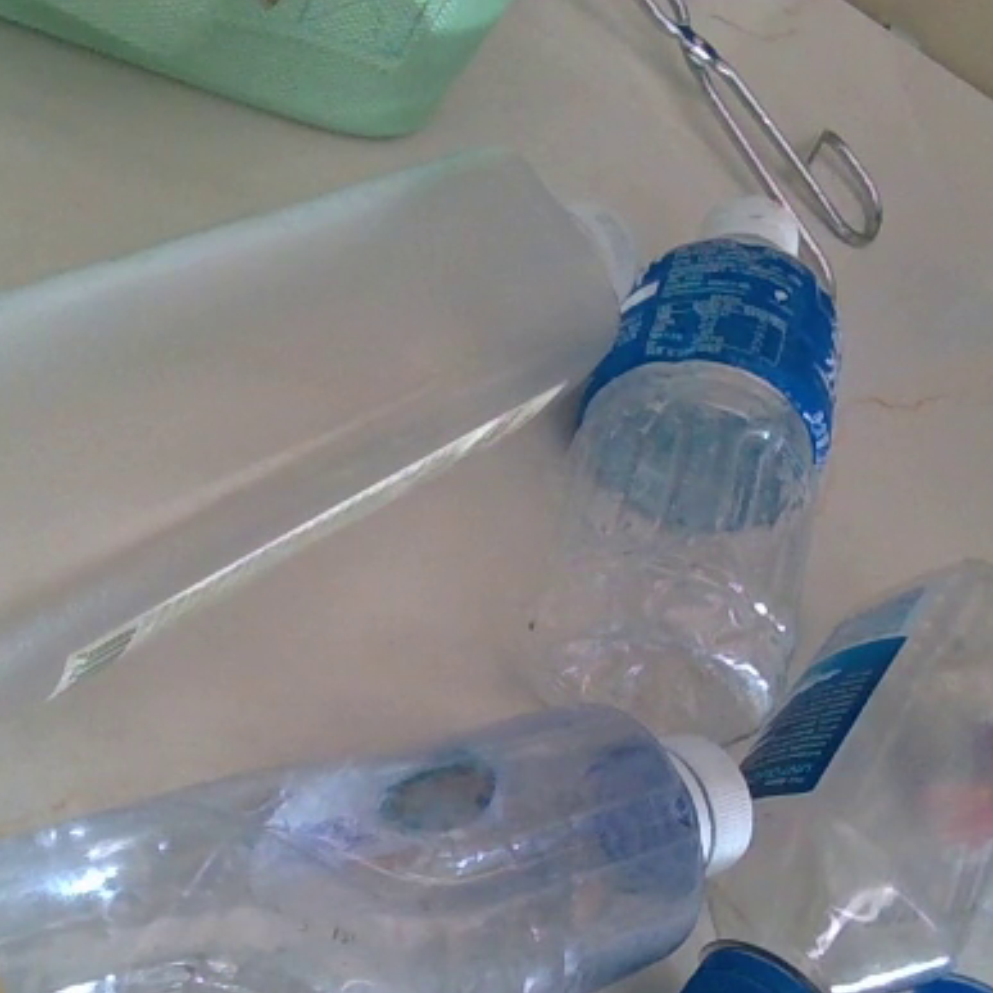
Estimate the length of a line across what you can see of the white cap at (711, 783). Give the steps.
True span ≈ 2.8 cm
Edge pixels: (696, 736), (736, 858)
Span in the image = sqrt((736 - 696)^2 + (858 - 736)^2) = 128 px
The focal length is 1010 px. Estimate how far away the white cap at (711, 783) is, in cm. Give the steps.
Distance from the camera = focal length * true span / span in the image = 1010 * 2.8 / 128 = 22.1 cm
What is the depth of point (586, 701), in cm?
22.4
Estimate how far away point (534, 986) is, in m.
0.170
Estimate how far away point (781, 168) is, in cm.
38.6
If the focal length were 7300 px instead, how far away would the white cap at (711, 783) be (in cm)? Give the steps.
Distance from the camera = focal length * true span / span in the image = 7300 * 2.8 / 128 = 159.7 cm
